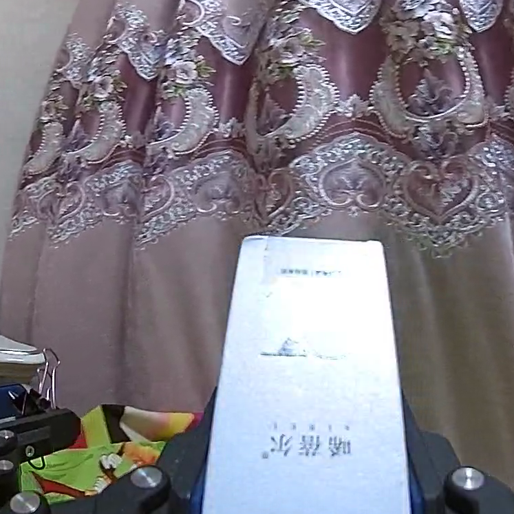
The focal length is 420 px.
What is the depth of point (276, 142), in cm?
70.8
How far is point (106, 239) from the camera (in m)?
0.86
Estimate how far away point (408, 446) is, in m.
0.09
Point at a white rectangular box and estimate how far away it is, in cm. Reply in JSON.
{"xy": [306, 401], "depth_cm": 8.9}
